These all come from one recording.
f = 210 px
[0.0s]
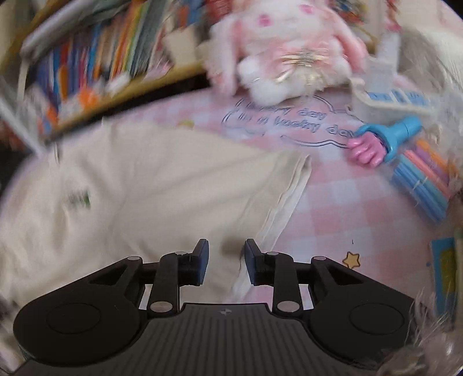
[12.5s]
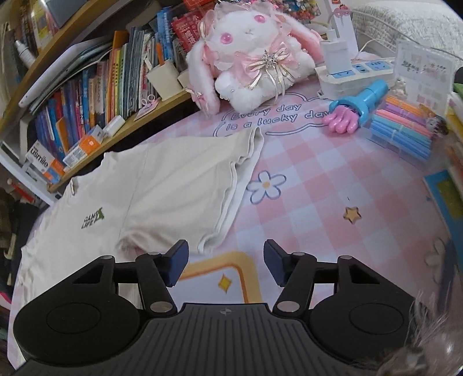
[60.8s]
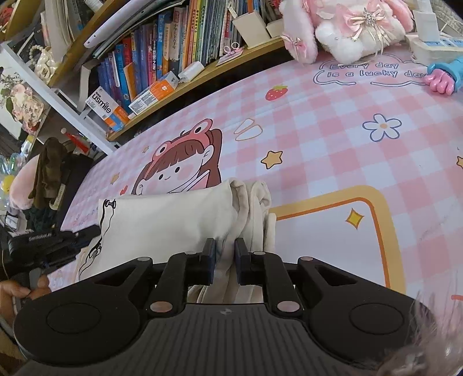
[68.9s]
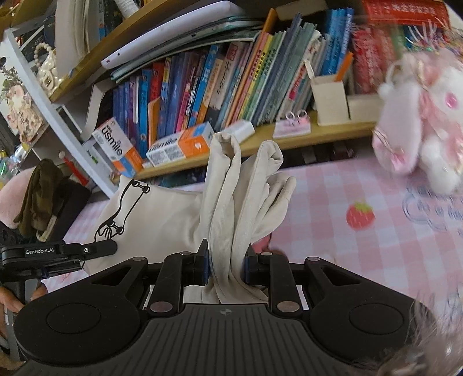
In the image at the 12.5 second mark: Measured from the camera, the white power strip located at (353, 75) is 22 cm away.
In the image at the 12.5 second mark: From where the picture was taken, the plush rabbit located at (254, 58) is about 26 cm away.
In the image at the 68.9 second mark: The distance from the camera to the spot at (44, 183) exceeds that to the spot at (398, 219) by 28 cm.
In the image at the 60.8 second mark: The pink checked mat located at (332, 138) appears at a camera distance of 19 cm.
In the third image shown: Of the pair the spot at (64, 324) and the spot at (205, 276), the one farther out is the spot at (205, 276).
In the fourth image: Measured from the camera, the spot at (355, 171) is 27 cm away.
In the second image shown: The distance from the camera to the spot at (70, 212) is 42 cm.
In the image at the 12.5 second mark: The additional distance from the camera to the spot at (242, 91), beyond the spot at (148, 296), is 22 cm.
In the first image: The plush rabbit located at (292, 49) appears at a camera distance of 21 cm.
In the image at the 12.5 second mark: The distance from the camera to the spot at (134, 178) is 35 cm.
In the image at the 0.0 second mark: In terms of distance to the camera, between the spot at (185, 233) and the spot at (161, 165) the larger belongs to the spot at (161, 165).
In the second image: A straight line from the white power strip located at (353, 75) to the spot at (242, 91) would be 16 cm long.
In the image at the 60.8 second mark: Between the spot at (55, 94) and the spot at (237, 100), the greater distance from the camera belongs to the spot at (55, 94).
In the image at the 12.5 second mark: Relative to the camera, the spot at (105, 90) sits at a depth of 43 cm.
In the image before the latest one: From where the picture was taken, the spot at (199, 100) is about 44 cm away.
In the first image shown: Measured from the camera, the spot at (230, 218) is 19 cm away.
